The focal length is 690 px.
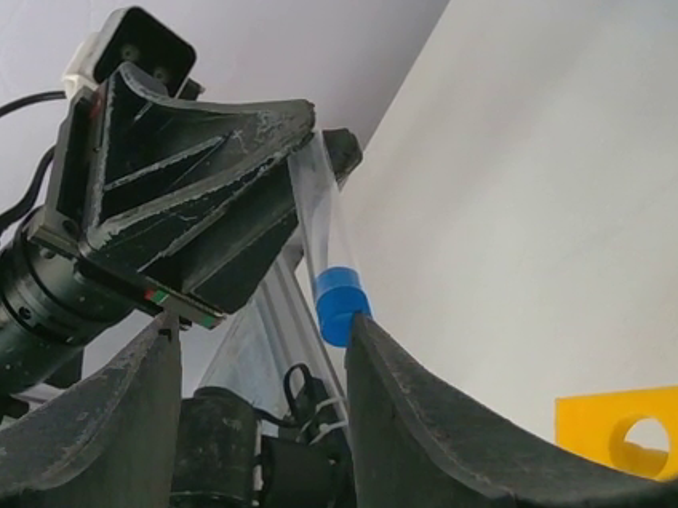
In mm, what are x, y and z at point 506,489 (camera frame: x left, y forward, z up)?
(-15, 65, -22)

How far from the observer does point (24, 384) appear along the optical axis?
11.76 inches

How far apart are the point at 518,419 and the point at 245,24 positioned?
1.431ft

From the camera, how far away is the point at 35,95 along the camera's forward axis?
586 mm

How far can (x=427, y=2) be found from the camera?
68.4 centimetres

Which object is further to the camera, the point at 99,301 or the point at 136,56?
the point at 136,56

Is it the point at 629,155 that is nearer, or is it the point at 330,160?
the point at 330,160

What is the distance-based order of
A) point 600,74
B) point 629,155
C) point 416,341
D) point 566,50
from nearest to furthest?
point 629,155, point 600,74, point 566,50, point 416,341

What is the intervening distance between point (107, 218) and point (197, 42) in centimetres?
46.5

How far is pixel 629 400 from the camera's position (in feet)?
0.800

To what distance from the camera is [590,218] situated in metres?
0.404

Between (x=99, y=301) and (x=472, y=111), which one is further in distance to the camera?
(x=472, y=111)

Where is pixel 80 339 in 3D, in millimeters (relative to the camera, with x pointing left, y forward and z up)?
(111, 285, -37)

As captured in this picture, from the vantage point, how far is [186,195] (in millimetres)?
207

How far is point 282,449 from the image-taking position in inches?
19.32

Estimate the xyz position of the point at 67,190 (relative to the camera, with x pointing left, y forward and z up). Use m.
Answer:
(0.096, 0.236, 0.022)

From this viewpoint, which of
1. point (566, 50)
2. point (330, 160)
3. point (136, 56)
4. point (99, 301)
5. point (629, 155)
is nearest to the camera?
point (330, 160)

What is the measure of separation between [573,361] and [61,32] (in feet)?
1.649

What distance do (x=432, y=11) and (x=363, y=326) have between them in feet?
2.021

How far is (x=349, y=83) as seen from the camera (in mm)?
705

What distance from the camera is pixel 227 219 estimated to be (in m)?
0.223

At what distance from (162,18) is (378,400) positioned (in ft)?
1.939

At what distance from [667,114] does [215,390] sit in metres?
0.326
